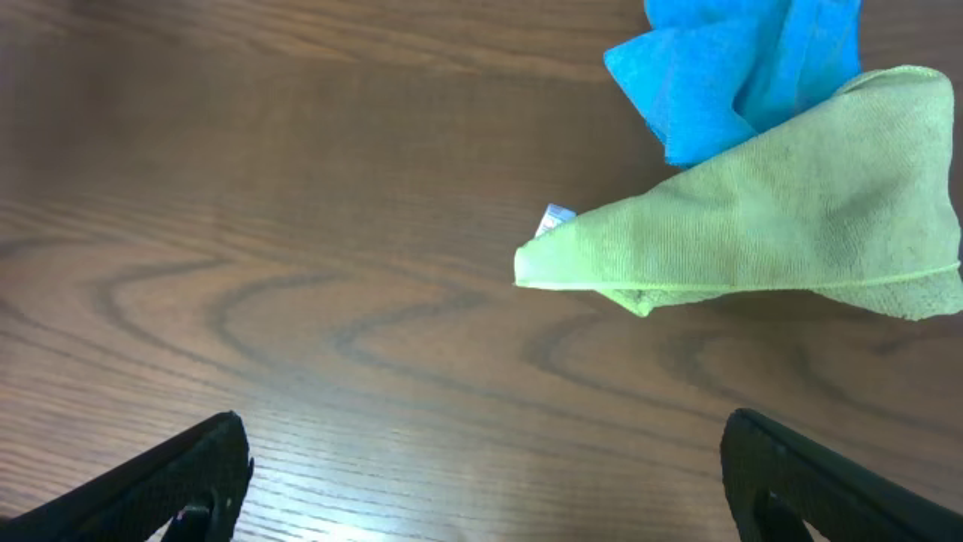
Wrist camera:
- The light green cloth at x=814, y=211, left or right of the fingertips, and how much?
- right by 206mm
- From the tips of the fingers, how far forward along the approach axis is the light green cloth?
- 215mm
